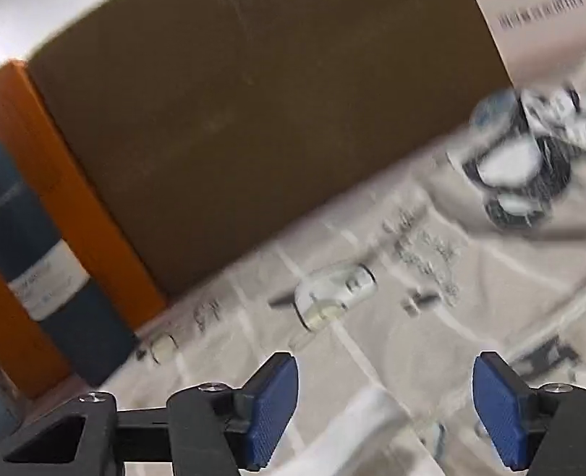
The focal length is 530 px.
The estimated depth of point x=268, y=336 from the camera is 12.2 inches.
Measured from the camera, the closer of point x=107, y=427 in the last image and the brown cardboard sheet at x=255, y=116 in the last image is point x=107, y=427 in the last image.
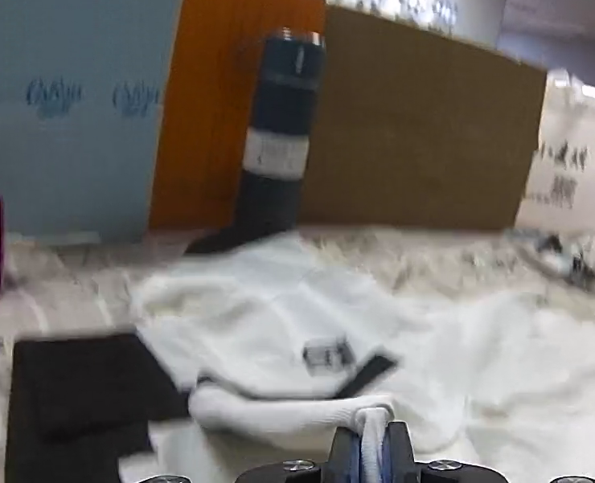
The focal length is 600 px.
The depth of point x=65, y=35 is 17.5 inches.
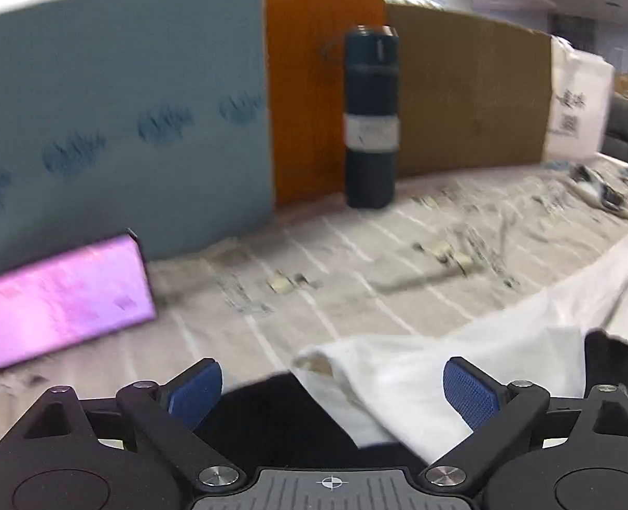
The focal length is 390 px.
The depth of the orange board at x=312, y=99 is 17.6 inches.
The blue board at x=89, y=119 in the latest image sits 10.0 inches from the camera.
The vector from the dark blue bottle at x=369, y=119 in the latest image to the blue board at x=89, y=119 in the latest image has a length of 11.6 inches.
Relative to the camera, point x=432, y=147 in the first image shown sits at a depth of 19.5 inches.
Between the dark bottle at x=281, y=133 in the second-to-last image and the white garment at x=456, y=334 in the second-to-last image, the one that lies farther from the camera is the dark bottle.
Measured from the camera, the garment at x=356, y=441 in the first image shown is 7.2 inches away.
